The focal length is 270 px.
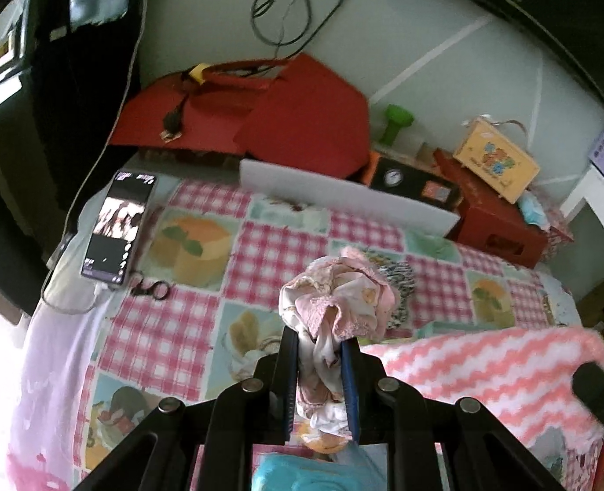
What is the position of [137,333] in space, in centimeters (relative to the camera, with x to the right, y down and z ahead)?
(-18.6, 9.4, 24.9)

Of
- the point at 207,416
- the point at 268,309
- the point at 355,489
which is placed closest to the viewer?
the point at 207,416

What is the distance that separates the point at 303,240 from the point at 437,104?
529 mm

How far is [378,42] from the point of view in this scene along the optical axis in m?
0.478

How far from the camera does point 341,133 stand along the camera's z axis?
1.368 feet

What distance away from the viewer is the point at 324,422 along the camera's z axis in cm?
10.7

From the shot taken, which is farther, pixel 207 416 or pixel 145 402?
pixel 145 402

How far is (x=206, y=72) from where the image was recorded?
404 mm

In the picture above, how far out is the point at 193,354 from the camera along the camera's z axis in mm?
254

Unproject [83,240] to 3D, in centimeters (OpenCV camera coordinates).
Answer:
(-32.4, -1.4, 30.4)

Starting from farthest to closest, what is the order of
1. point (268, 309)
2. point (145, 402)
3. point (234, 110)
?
point (234, 110), point (268, 309), point (145, 402)

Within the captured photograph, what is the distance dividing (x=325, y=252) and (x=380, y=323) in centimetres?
25.7

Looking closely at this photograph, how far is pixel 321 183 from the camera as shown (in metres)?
0.435

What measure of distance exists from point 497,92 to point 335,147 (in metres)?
0.531

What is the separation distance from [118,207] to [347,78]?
562 mm

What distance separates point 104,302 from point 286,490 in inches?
11.15

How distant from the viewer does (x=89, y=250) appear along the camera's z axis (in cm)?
27.4

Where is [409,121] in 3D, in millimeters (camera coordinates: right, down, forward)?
(255, -305, 568)

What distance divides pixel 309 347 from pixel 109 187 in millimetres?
366

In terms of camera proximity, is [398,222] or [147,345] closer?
[147,345]

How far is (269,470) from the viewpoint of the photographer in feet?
0.448

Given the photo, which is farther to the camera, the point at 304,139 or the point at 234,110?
the point at 234,110

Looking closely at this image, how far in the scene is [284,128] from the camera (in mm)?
387
